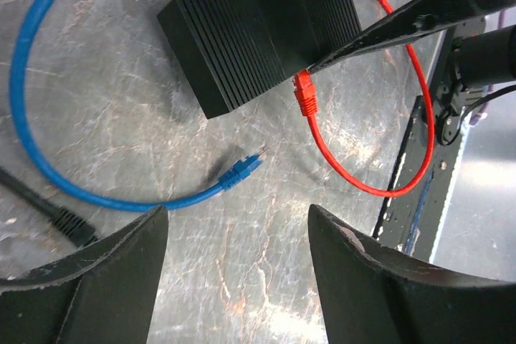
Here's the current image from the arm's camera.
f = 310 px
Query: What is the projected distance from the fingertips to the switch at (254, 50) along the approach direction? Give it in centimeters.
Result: 9.2 cm.
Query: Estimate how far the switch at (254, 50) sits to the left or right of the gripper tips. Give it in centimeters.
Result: Right by 1.1 cm.
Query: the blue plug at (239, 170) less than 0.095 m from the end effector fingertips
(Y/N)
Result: Y.
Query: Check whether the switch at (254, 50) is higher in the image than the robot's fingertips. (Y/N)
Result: Y.
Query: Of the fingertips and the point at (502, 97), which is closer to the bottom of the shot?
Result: The fingertips.
